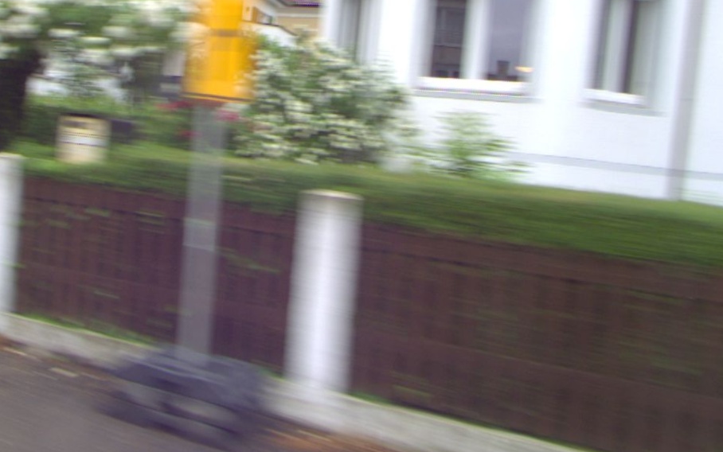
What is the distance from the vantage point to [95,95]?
6.94 metres

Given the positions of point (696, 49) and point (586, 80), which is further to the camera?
point (696, 49)

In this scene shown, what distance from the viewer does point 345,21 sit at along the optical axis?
1147 centimetres

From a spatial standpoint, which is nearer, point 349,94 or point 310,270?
point 310,270

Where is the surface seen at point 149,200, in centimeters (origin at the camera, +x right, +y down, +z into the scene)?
(-128, -14, 460)

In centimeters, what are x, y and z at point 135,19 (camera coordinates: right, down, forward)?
(-163, -144, 546)

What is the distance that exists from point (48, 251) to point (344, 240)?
77.4 inches

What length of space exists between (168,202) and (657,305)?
2.62 metres

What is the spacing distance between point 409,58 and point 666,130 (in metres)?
3.31

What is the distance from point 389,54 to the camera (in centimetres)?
1023

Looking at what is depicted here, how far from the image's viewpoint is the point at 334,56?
10226mm

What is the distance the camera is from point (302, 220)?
4.34 metres

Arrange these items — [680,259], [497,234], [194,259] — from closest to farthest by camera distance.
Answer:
[680,259] < [497,234] < [194,259]

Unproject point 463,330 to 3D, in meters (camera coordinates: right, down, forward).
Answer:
(0.48, 0.49, 4.08)

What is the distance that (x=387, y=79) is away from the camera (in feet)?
32.7

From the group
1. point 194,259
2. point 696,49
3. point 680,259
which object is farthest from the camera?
point 696,49

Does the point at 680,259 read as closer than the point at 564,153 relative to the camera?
Yes

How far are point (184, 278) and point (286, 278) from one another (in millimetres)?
754

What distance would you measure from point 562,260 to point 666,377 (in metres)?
0.65

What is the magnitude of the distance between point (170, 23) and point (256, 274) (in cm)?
263

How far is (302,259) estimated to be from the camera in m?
4.30

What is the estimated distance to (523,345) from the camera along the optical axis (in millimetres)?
4118

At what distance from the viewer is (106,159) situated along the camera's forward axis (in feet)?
16.2
